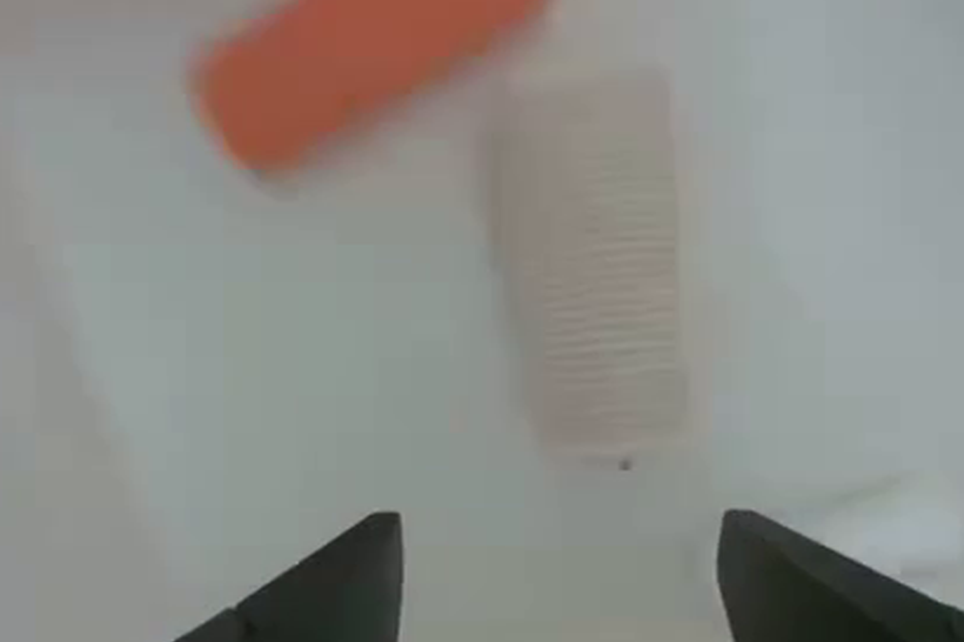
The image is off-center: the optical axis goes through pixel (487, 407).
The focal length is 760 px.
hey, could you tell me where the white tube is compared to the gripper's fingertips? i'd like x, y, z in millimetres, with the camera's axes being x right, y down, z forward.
(123, 19, 142)
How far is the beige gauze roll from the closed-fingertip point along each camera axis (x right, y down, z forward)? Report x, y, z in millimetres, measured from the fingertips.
(20, -61, 114)
